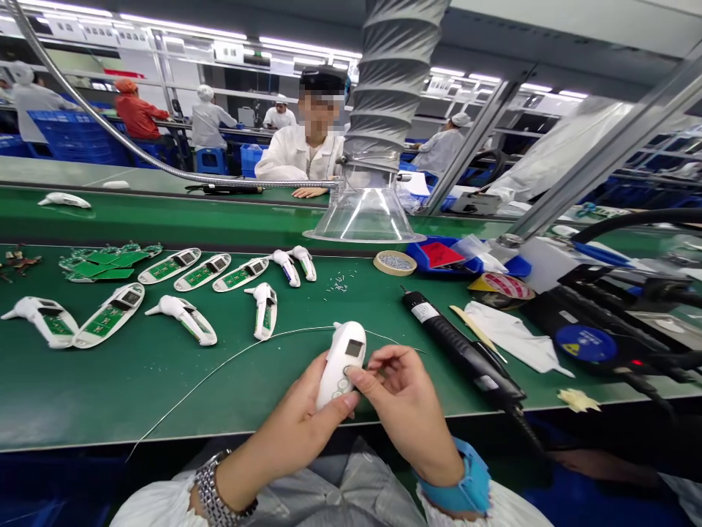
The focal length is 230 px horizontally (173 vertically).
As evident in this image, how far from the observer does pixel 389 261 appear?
0.521m

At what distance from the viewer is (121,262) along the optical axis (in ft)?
1.040

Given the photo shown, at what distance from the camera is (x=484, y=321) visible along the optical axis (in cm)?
42.5

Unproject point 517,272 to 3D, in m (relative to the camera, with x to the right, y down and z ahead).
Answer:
(0.339, 0.025, 0.553)

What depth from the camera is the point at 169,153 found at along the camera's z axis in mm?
2913

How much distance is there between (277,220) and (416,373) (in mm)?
894

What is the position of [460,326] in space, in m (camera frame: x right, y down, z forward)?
(0.171, 0.135, 0.408)

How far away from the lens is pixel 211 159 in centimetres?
284.6

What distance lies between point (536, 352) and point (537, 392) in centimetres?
6.9

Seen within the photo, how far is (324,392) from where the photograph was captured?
0.700 ft

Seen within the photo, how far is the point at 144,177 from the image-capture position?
63.8cm

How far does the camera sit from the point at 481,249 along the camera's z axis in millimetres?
537

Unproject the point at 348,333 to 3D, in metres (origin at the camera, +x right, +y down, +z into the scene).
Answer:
(-0.005, 0.098, 0.245)

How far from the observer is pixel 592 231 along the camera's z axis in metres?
0.556

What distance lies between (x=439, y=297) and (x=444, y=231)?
2.346 feet

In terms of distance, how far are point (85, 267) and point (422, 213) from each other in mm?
932

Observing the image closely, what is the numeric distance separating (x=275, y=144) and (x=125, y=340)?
41.62 inches

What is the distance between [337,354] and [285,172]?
0.953 metres
